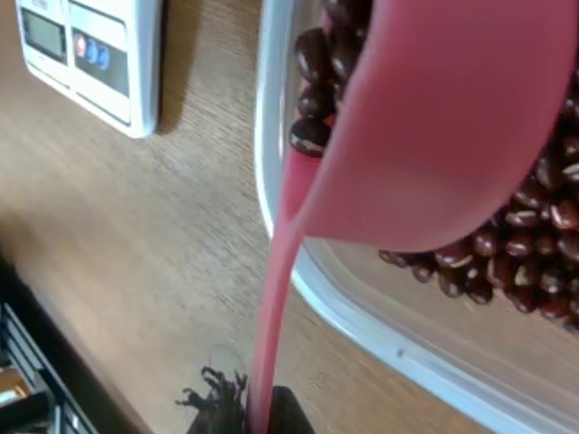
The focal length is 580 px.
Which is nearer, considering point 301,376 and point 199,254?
point 301,376

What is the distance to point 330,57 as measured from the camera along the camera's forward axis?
11.0cm

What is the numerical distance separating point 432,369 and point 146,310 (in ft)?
0.68

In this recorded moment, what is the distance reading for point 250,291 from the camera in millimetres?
281

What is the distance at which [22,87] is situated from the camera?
44.0 cm

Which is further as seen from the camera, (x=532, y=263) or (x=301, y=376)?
(x=301, y=376)

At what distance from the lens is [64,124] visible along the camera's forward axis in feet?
1.30

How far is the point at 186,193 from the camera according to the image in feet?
1.00

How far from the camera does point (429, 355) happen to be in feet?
0.70

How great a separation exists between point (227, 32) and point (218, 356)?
16.9 centimetres

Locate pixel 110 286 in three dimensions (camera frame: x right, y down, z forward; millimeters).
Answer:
(-124, 48, 392)

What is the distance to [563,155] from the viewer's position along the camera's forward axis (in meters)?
0.12

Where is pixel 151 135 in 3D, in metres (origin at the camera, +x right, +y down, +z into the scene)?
(-0.078, -0.046, 0.320)

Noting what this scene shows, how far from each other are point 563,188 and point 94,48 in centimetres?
26.2

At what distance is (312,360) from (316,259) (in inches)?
1.92

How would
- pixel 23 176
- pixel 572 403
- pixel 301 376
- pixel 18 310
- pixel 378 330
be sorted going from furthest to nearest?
pixel 18 310 → pixel 23 176 → pixel 301 376 → pixel 378 330 → pixel 572 403

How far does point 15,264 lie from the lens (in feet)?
1.73

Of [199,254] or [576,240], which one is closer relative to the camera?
[576,240]

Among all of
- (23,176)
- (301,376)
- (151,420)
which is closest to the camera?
(301,376)

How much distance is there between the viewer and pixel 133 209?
348mm

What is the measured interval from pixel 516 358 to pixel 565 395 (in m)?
0.02

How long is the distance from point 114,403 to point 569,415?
334mm

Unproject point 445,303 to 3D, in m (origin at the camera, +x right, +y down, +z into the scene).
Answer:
(0.054, 0.030, 0.204)
